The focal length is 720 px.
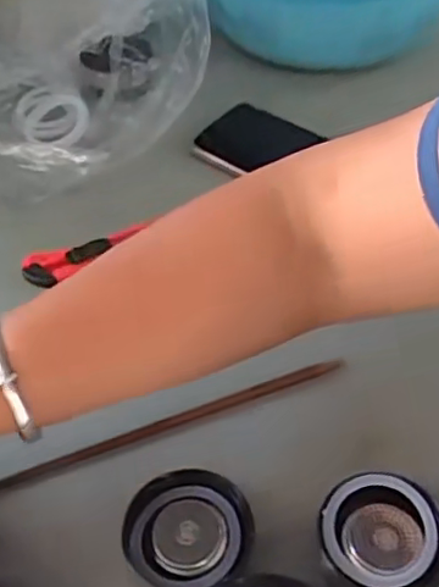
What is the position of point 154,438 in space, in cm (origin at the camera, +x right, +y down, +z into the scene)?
(-4.0, 9.0, 44.1)

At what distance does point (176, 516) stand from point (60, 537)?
0.073 m

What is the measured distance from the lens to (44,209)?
586 mm

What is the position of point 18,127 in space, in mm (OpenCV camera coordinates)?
(-179, -148, 646)

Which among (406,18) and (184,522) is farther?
(406,18)

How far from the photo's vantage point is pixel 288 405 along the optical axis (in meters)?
0.456

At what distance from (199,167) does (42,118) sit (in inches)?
6.04

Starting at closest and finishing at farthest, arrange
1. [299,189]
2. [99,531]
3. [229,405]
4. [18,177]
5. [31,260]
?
[299,189] → [99,531] → [229,405] → [31,260] → [18,177]

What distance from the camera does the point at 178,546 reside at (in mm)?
369

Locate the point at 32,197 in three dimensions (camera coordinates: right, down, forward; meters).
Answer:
(-0.152, -0.078, 0.585)

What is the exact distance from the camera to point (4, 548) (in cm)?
39.2

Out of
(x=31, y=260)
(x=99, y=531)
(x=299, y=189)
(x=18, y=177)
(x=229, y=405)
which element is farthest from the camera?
(x=18, y=177)

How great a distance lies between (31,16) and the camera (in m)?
0.618

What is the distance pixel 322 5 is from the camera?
61.5 centimetres

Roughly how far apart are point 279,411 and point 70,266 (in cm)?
18.4

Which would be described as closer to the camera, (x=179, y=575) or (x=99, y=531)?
(x=179, y=575)

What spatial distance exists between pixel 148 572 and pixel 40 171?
351 millimetres

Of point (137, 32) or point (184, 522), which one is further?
point (137, 32)

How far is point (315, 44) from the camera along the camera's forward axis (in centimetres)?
65.6

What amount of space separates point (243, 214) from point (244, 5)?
325 millimetres

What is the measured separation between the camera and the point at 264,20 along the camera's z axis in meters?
0.629

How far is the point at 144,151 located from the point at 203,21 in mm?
109

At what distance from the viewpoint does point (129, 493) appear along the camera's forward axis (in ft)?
1.383
